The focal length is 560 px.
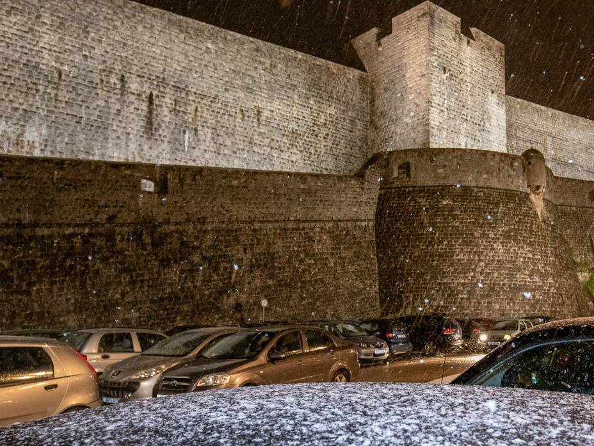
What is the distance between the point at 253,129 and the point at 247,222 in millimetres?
7817

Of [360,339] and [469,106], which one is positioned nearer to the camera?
[360,339]

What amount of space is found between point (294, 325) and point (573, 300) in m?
19.8

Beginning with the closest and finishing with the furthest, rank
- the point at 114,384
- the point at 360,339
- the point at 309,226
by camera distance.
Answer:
1. the point at 114,384
2. the point at 360,339
3. the point at 309,226

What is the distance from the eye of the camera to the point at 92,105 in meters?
22.5

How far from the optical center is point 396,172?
23.2 m

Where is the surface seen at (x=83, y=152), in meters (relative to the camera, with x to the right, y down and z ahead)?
(-7.47, -2.47, 22.22)

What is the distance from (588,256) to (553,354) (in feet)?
89.3

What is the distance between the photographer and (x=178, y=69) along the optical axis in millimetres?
24524

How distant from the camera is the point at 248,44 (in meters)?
26.5

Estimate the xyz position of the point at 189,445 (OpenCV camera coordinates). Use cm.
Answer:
(-21, 46, 119)

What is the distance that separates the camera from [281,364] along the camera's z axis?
748 cm

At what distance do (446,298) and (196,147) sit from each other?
12355mm

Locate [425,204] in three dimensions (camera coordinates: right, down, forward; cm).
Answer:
(543, -77, 2278)

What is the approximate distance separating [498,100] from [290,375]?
2792cm

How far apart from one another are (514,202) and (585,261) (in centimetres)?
674

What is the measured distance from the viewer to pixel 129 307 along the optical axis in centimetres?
1772

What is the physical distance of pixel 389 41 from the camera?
29.7 meters

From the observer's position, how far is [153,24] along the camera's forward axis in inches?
941

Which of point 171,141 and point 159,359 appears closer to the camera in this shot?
point 159,359

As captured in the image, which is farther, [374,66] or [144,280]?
[374,66]

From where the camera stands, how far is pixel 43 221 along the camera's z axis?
56.0ft

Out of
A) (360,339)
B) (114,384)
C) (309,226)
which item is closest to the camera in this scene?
(114,384)
